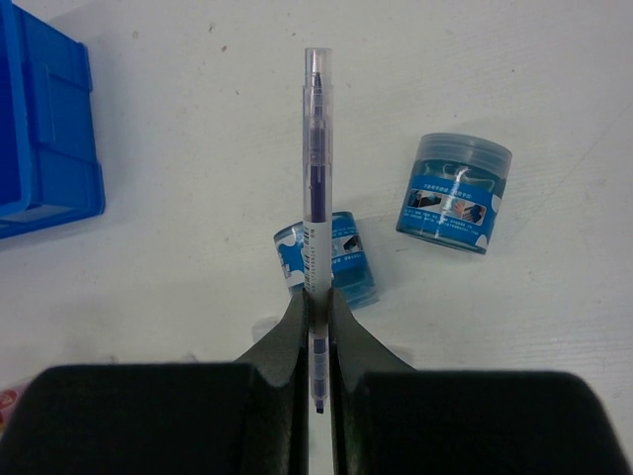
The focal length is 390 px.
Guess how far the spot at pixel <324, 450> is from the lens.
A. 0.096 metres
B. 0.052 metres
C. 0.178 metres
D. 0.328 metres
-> D. 0.328 metres
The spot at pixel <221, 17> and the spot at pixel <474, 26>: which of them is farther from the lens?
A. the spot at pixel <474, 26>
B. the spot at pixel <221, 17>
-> B. the spot at pixel <221, 17>
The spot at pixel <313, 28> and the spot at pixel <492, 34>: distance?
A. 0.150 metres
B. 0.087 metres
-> A. 0.150 metres
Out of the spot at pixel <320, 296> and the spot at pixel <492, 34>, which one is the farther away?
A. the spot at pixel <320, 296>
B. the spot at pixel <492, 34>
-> B. the spot at pixel <492, 34>
